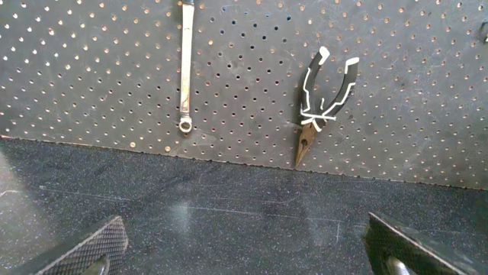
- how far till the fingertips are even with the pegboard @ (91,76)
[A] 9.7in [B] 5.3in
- [A] 9.7in
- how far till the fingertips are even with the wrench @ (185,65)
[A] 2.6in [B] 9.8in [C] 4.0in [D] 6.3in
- [B] 9.8in
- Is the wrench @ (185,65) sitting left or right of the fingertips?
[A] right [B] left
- [B] left
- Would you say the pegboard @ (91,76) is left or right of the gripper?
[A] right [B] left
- [B] left
